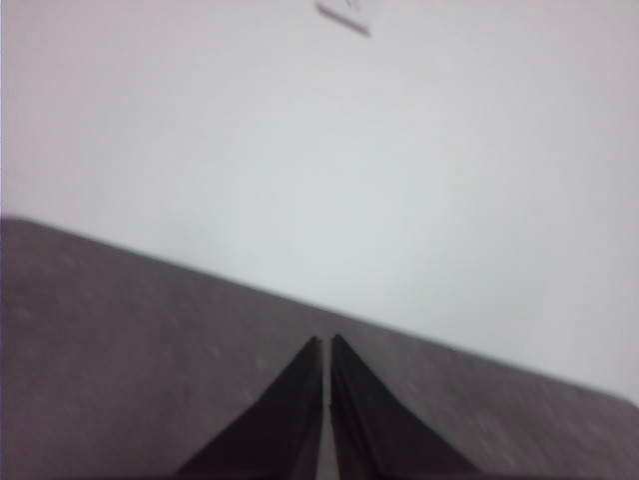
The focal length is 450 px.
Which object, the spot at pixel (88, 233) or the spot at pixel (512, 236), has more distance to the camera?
spot at pixel (512, 236)
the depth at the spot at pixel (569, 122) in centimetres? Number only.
78.3
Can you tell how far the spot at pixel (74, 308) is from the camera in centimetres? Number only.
58.3
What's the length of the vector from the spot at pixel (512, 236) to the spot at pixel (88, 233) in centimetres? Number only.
73.7
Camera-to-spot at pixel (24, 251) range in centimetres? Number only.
63.5
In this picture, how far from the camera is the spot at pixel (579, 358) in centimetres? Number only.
102.3
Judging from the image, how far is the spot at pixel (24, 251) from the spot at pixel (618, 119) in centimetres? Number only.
97.5
